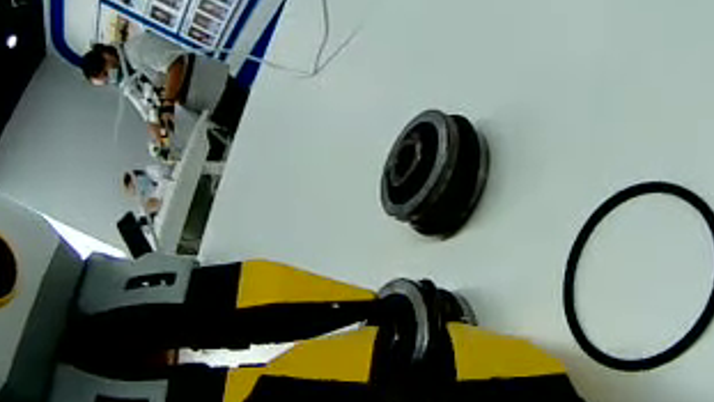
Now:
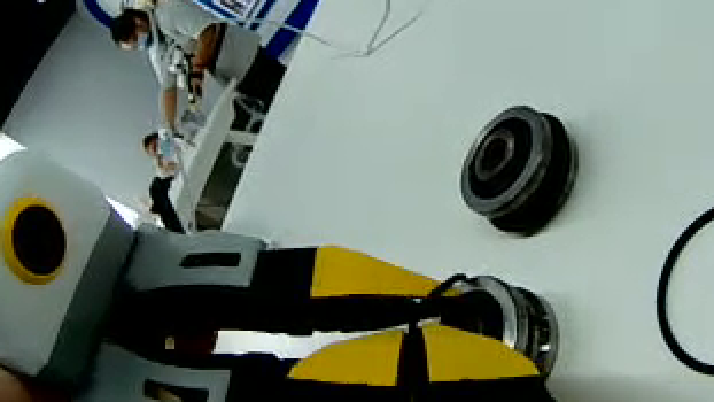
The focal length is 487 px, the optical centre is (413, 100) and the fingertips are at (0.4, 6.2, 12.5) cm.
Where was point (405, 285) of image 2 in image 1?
[322, 292]
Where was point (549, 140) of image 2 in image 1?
[455, 141]
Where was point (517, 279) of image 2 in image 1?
[436, 280]
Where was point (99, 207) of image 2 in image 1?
[48, 236]
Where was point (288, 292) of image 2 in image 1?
[218, 306]
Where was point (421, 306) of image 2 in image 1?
[341, 311]
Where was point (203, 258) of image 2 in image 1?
[143, 279]
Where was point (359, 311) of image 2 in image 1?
[283, 319]
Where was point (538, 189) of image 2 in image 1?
[446, 189]
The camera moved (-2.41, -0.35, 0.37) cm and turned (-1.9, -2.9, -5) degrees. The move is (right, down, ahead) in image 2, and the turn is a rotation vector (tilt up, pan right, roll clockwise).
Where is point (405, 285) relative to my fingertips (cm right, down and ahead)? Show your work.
Same point in image 1: (322, 292)
Lens distortion: too large to triangulate
Depth ≈ 14.1 cm
Right of the camera ≈ -0.2 cm
Down from the camera ≈ 5.7 cm
Offset = (right, down, depth) - fingertips = (-0.2, 5.7, 14.1) - (0.4, 6.2, 12.5) = (-0.6, -0.5, 1.6) cm
Would closing now pinch that exact spot? no
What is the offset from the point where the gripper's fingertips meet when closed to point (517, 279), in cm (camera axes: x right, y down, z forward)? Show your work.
Same point in image 1: (436, 280)
Lens distortion: too large to triangulate
Depth ≈ 15.6 cm
Right of the camera ≈ 3.6 cm
Down from the camera ≈ 6.1 cm
Offset = (right, down, depth) - fingertips = (3.6, 6.1, 15.6) - (0.4, 6.2, 12.5) = (3.2, -0.1, 3.1) cm
Would closing now pinch that exact spot? no
